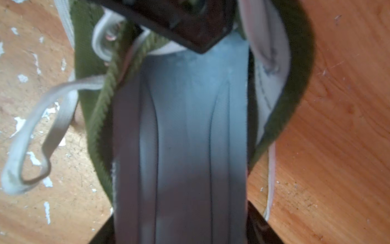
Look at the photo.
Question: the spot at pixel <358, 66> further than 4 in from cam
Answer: Yes

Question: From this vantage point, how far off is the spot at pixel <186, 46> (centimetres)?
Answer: 6.1

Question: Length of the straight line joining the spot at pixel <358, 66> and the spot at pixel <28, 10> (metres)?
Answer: 0.269

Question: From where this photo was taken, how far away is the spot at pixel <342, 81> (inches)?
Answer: 6.9

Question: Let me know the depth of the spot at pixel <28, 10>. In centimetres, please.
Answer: 11.5

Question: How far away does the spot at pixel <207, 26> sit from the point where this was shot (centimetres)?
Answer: 6.0

